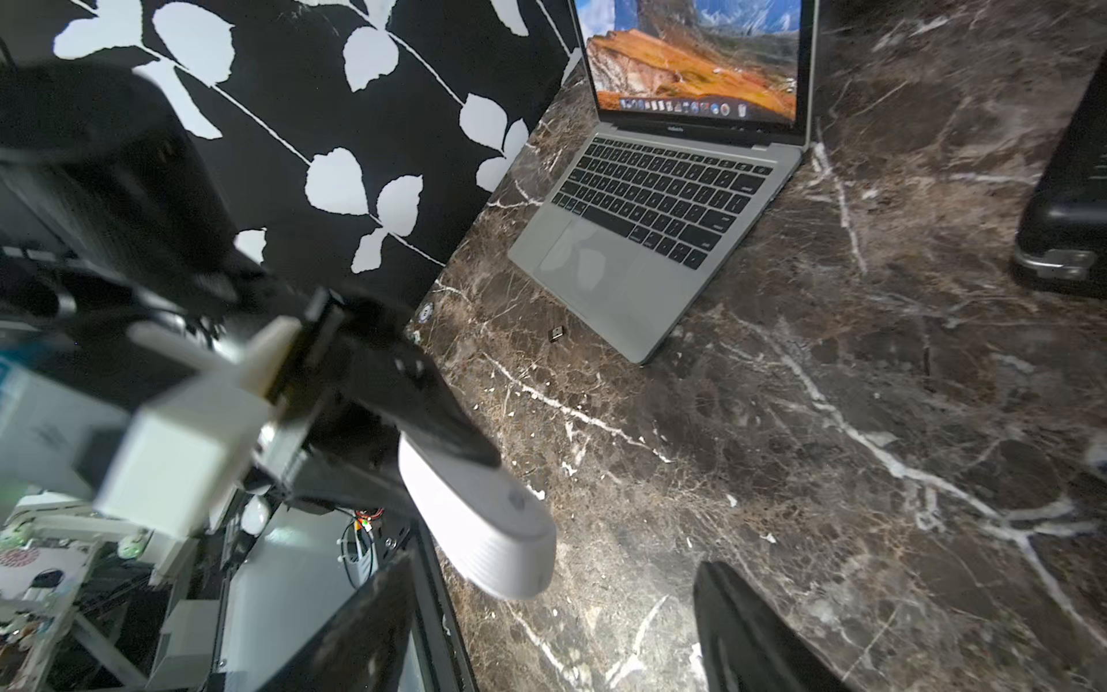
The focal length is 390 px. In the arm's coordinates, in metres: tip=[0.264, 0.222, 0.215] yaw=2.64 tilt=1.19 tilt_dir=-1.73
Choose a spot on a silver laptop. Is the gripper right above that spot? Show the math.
Silver laptop: pixel (701, 70)
Going straight down, the gripper lands at: (773, 615)
Error right in the image: about 0.075 m, ignoring height (the point only appears left of the landing spot because of the viewpoint)
Error up in the image: about 0.391 m
Image right, in the arm's axes = (cos(yaw), sin(yaw)) = (cos(2.64), sin(2.64)) = (-0.877, 0.481)
Image up, in the arm's axes = (-sin(yaw), cos(yaw)) = (-0.481, -0.877)
Move = error right * image right + error up * image up = 0.075 * (-0.877, 0.481) + 0.391 * (-0.481, -0.877) = (-0.254, -0.307) m
Target = tip + move = (0.264, 0.222) + (-0.254, -0.307) = (0.010, -0.085) m
Length of the move = sqrt((-0.254)^2 + (-0.307)^2) = 0.398 m
Lined up (within 0.02 m)? 0.398 >= 0.02, so no
